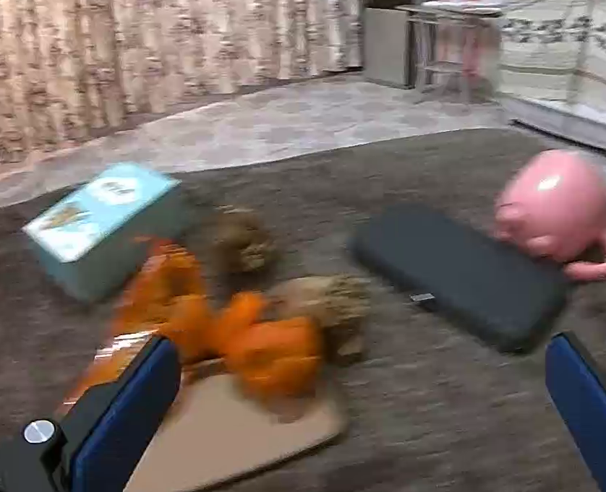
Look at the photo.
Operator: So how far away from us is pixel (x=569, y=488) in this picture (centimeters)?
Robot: 15.7
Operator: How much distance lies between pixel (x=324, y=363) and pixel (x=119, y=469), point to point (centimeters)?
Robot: 17.8
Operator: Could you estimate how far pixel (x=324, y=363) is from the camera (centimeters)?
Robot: 24.6
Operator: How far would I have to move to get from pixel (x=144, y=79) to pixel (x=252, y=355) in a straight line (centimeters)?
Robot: 231.8
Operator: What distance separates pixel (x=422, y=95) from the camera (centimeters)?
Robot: 246.0
